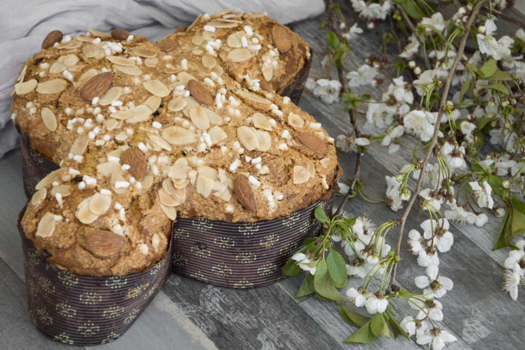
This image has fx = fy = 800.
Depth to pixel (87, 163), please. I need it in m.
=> That's 0.458 metres.
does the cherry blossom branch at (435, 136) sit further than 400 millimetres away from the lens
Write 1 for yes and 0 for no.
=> 1
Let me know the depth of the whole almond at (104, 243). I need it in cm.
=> 43.6 centimetres or so.
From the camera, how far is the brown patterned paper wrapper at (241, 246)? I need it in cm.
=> That's 48.0 centimetres.
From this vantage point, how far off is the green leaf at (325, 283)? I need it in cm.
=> Depth: 48.4 centimetres.
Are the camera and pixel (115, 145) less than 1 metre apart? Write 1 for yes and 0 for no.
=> 1
